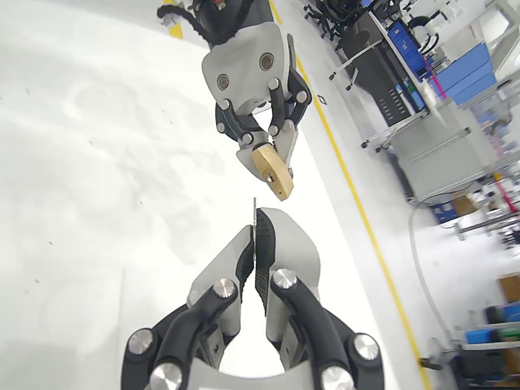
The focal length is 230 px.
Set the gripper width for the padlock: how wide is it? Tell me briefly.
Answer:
roughly 25 mm
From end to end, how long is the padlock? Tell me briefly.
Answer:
It's 48 mm long.
